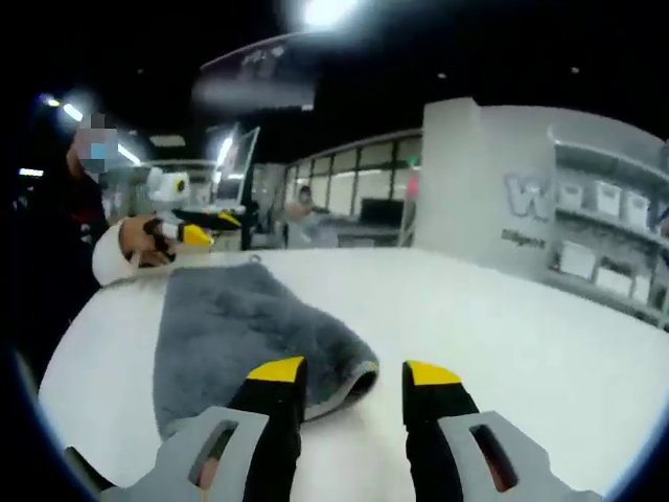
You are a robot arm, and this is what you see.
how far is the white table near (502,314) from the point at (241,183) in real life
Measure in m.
0.696 metres
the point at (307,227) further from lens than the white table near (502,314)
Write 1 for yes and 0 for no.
1
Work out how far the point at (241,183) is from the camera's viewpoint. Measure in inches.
21.1 inches
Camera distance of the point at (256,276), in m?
0.324 metres
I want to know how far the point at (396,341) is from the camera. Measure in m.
0.250 metres
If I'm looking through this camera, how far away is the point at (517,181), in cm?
184.4 centimetres
